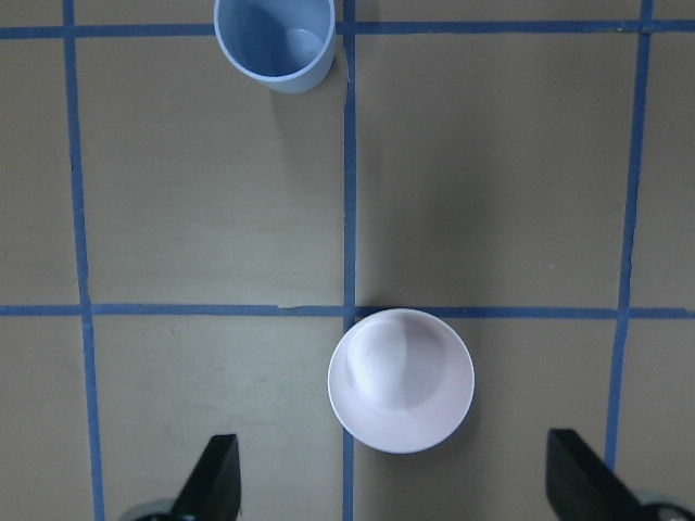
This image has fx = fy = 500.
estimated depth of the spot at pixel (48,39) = 42.6 centimeters
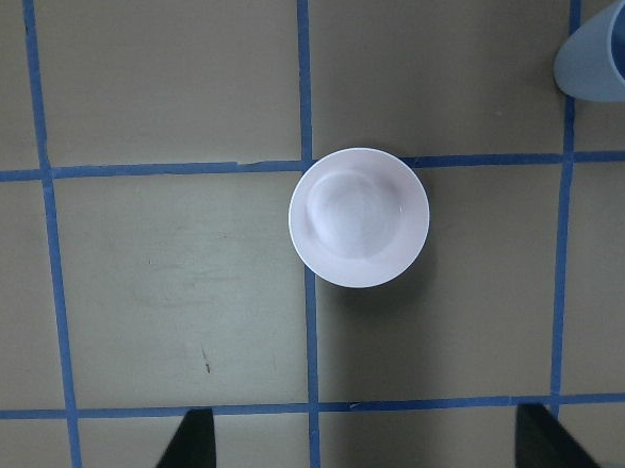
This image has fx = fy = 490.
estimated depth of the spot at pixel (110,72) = 44.5 centimeters
